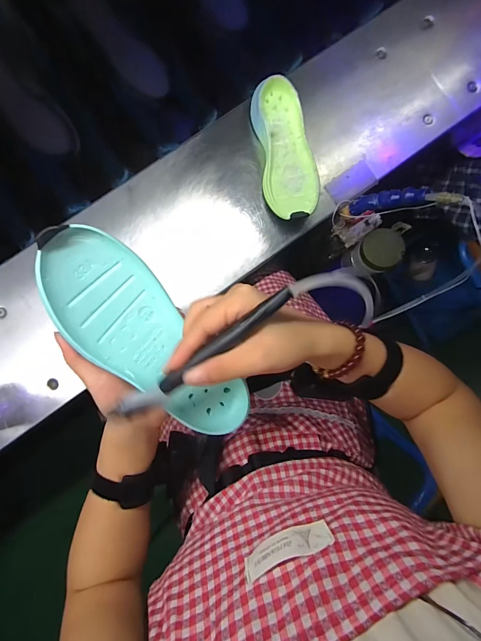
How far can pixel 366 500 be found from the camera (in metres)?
0.263

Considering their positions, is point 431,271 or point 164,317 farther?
point 431,271

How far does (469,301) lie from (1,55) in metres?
1.327

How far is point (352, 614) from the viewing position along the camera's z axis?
187 millimetres

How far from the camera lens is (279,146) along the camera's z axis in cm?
53.2

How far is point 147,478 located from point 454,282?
494 millimetres

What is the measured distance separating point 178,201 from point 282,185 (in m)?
0.172

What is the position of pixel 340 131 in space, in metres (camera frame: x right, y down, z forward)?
(0.175, -0.331, 0.569)

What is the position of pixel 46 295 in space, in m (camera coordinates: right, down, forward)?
(-0.150, -0.019, 0.252)

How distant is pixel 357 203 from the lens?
518 millimetres

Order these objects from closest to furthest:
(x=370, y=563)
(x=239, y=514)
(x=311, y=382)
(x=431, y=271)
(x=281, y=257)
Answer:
(x=370, y=563), (x=239, y=514), (x=311, y=382), (x=281, y=257), (x=431, y=271)

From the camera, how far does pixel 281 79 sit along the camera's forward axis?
51.7 centimetres

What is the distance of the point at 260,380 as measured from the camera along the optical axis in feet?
1.555

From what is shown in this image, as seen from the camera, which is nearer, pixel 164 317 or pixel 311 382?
pixel 164 317

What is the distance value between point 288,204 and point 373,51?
0.341m

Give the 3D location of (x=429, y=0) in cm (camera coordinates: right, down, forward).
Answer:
(35.4, -60.0, 61.0)

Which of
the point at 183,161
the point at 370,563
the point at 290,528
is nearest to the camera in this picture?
the point at 370,563

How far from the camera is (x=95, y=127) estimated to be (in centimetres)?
58.0

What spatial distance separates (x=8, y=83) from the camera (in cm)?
51.7

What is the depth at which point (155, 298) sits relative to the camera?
294 mm

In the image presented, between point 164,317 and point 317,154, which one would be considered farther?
point 317,154

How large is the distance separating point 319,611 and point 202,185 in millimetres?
539

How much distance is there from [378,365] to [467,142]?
777 millimetres
